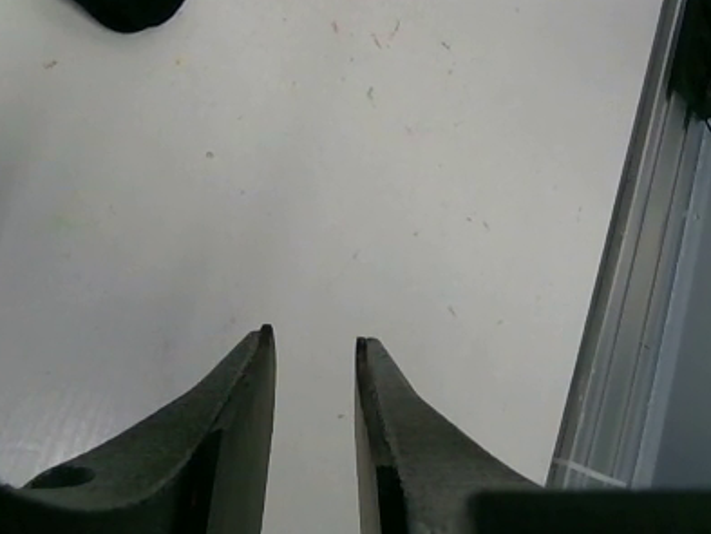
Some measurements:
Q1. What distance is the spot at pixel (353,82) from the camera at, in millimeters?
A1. 375 millimeters, roughly.

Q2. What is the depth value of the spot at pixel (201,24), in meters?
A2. 0.324 meters or so.

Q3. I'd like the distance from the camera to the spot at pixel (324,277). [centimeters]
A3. Looks like 35.5 centimeters.

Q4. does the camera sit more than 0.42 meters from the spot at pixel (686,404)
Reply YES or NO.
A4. YES

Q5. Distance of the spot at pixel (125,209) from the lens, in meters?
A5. The camera is 0.297 meters from the spot at pixel (125,209).

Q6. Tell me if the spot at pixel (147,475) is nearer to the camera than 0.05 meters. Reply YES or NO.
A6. NO

